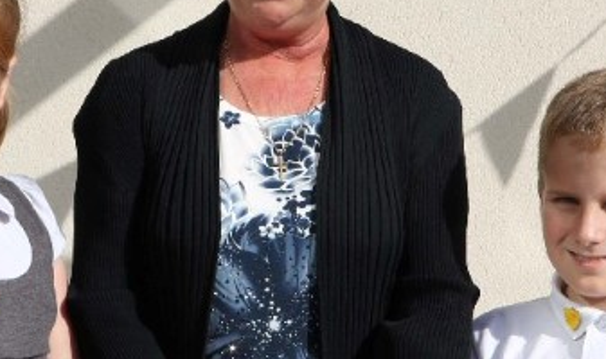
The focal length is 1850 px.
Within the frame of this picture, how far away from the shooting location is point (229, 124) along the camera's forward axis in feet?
9.77

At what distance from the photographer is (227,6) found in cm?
313

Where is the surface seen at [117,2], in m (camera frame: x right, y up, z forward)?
(-0.50, 0.48, 5.00)

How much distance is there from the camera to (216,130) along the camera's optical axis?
295cm

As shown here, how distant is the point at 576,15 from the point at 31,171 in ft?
5.00

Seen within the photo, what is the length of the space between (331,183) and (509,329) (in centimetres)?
39

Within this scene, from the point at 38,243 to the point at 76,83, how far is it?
2.28 meters

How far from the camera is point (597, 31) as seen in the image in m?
4.87

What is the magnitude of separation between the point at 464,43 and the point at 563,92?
1.84m

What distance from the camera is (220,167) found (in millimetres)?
2941

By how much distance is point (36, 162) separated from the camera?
505 cm

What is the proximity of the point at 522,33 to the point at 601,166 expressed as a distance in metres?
1.98

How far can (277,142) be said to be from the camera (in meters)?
2.96

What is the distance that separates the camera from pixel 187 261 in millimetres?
2899

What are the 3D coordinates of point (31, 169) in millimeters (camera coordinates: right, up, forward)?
(-739, 27, 5056)

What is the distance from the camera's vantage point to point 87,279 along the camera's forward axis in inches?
114

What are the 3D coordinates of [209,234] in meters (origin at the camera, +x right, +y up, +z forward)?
(-0.15, -0.09, 2.89)

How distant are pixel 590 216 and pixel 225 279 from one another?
582 millimetres
